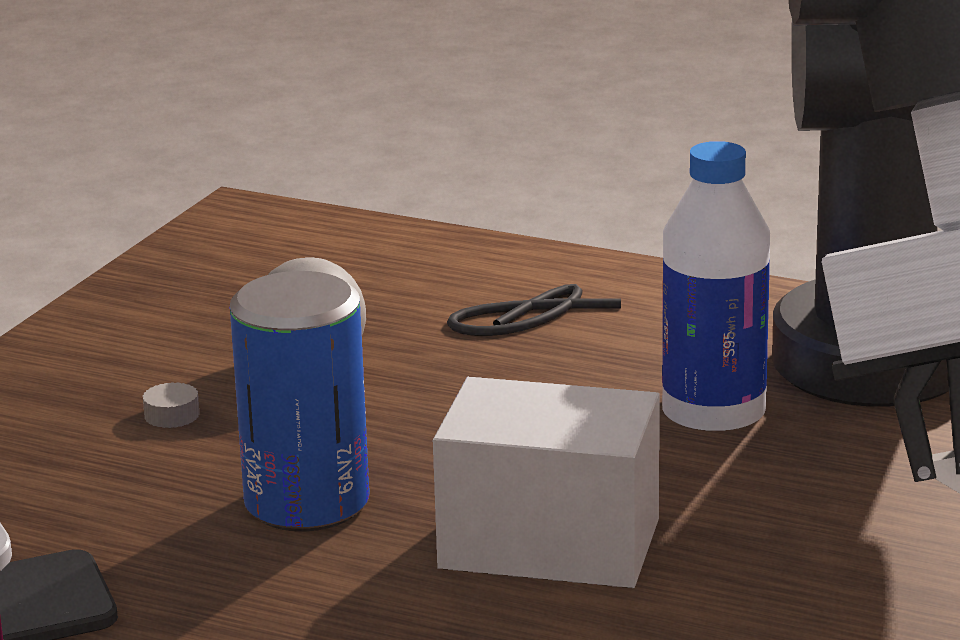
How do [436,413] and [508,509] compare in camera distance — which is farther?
[436,413]

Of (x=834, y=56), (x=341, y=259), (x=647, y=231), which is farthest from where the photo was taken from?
(x=647, y=231)

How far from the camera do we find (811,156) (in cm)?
361.2

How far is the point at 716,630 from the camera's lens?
3.983ft

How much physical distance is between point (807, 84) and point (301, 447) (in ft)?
1.097

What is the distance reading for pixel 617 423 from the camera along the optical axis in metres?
1.251

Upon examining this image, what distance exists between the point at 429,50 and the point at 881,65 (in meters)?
3.207

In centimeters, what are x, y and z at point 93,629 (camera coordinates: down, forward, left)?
(15.0, 122.5, 18.7)

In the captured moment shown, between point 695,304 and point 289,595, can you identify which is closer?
point 289,595

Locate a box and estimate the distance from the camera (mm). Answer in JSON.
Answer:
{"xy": [547, 481], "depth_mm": 1236}

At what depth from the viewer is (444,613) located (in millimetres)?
1234

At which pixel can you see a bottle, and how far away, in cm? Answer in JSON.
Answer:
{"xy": [715, 297], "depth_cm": 136.7}

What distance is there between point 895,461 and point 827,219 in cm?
14.6

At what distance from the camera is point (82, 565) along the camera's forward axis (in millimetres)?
1269

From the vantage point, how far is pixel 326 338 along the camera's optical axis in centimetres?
126.5

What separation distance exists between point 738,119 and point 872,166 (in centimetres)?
238.6

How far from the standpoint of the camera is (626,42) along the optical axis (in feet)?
13.412

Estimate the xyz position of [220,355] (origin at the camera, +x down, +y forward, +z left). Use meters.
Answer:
(0.021, 1.505, 0.154)

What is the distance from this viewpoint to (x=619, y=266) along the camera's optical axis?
1.609 m
